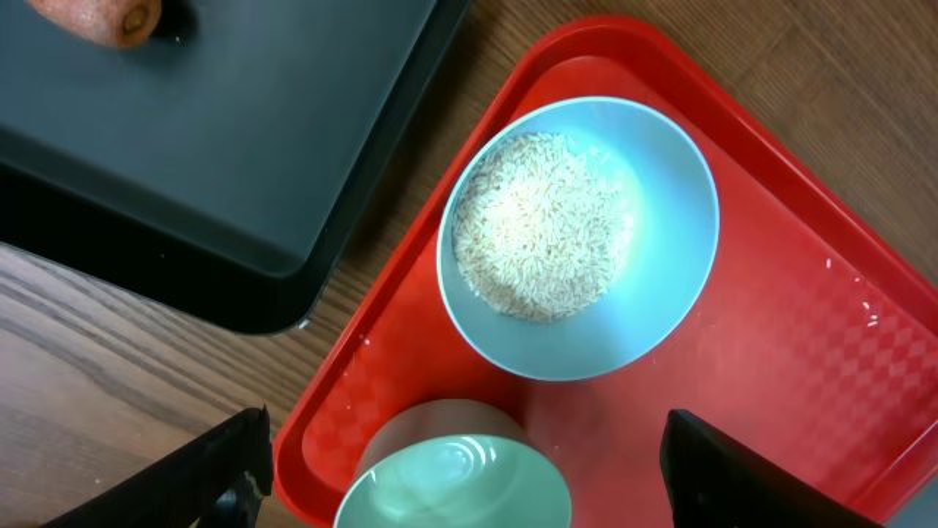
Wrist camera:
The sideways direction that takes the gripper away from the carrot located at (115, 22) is right.
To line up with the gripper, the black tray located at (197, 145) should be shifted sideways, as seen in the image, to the right.
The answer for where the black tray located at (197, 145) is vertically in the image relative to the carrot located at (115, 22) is down.
